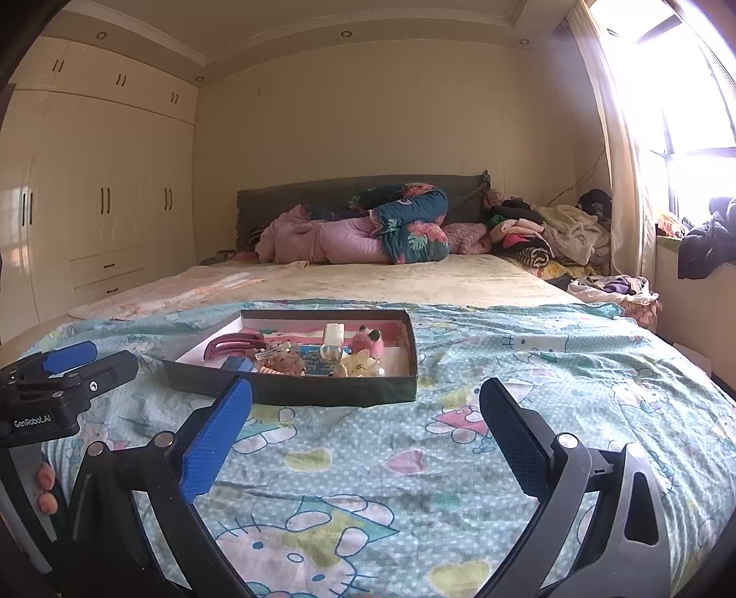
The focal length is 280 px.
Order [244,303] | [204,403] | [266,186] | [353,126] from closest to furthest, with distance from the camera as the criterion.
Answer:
[204,403] → [244,303] → [353,126] → [266,186]

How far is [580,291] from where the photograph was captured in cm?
114.1

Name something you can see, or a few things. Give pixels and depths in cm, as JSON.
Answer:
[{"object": "box", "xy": [322, 393], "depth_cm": 26.0}]

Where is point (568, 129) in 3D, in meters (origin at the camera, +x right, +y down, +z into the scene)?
(1.917, -1.624, 1.762)

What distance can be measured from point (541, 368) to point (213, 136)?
3.325 m

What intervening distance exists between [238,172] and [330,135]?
0.981 meters

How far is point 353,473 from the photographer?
0.186m

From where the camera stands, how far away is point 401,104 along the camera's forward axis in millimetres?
2036

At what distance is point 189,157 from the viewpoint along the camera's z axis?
2385mm

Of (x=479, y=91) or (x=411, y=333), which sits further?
(x=479, y=91)

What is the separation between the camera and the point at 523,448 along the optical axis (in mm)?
69

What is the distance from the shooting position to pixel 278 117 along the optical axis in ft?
7.236

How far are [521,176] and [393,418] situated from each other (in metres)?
2.542

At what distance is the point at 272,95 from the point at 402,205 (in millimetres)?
2034

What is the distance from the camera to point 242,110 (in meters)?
2.222

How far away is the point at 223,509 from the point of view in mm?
139

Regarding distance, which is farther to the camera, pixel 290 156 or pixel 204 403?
pixel 290 156

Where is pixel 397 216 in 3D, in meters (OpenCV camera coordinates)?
(0.164, -0.434, 1.388)
